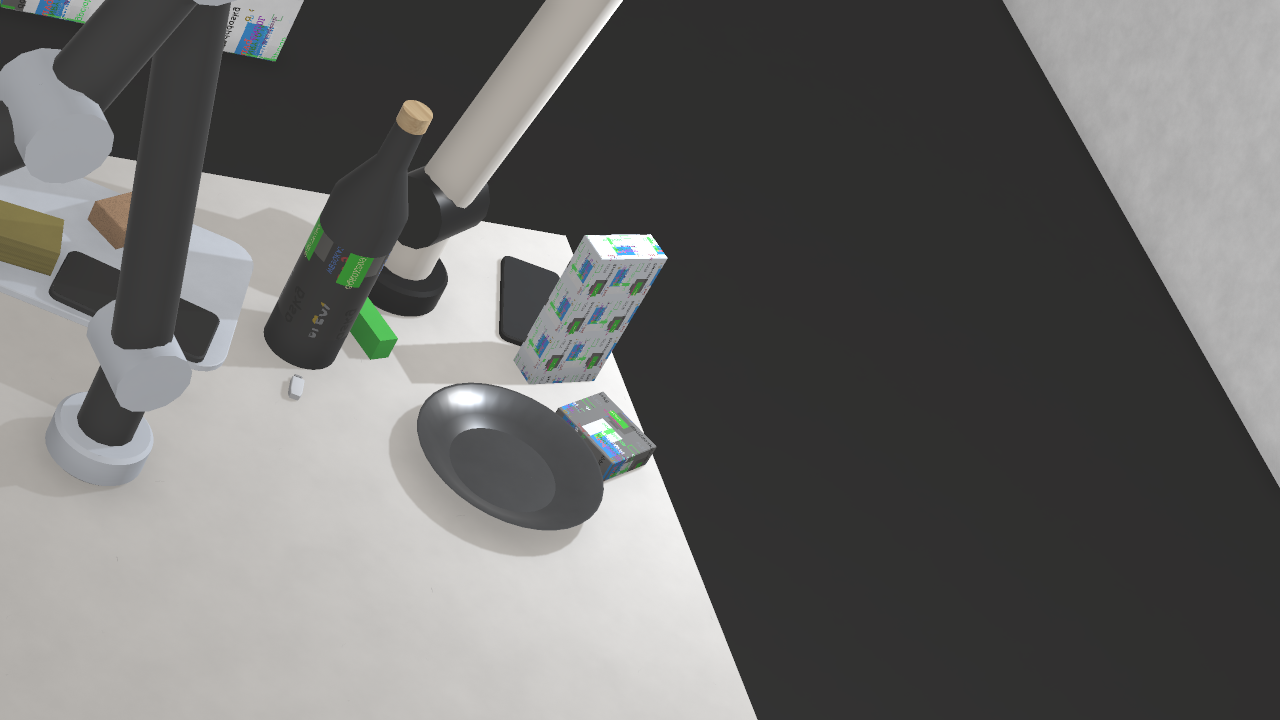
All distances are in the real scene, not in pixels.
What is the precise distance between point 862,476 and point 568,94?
96.5 centimetres

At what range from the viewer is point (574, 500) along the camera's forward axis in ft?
8.908

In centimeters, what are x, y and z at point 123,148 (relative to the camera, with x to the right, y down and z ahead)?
(-80.8, -33.1, 433.1)

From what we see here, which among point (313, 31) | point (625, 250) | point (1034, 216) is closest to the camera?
point (625, 250)

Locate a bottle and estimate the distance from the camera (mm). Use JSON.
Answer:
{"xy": [347, 250], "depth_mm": 2610}

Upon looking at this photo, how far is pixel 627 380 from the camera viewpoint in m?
4.477

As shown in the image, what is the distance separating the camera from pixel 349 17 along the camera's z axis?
4.908 meters

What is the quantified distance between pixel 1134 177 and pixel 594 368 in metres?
3.013

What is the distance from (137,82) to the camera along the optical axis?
4477 mm

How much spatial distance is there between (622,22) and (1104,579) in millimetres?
1467

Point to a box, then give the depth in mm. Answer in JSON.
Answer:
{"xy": [589, 308], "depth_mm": 2794}

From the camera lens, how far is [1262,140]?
5346mm

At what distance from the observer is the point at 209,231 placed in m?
2.689

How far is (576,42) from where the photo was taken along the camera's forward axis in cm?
262.4

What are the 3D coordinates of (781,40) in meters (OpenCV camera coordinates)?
(0.285, -0.643, 5.572)

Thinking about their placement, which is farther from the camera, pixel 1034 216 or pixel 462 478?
pixel 1034 216

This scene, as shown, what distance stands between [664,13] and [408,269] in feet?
8.872

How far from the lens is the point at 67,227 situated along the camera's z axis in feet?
8.518

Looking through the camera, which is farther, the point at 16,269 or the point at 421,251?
the point at 421,251
